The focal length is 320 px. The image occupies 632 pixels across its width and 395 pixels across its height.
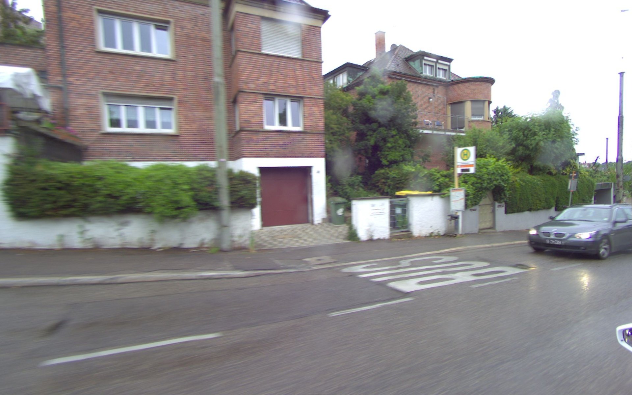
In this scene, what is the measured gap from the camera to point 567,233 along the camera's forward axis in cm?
938

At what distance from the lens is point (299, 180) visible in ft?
45.6

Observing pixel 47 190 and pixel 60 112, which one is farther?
pixel 60 112

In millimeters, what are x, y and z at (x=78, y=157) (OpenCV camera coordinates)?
(-8498, -1429, 11467)

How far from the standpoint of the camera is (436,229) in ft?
41.7

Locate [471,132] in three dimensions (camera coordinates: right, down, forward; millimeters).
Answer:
(8263, -3488, 17524)

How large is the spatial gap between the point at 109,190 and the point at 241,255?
339 cm

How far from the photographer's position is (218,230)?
27.5ft

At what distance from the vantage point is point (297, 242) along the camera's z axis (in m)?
10.5

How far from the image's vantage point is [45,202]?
282 inches

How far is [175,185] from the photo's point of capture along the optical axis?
308 inches

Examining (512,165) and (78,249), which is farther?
(512,165)

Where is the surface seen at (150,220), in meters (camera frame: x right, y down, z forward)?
(-4.19, 0.50, 8.09)

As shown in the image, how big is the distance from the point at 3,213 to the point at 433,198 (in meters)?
12.6

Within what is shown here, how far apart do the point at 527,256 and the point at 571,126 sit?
499 inches

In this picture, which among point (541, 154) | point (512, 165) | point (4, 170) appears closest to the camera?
point (4, 170)

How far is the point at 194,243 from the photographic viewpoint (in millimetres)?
8440

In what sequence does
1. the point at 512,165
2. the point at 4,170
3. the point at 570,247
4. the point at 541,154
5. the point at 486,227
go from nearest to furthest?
the point at 4,170
the point at 570,247
the point at 486,227
the point at 541,154
the point at 512,165

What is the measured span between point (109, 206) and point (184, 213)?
1.65 meters

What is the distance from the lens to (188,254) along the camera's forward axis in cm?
817

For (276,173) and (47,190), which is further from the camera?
(276,173)

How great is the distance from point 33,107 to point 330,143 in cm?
1155

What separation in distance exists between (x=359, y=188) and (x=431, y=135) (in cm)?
712
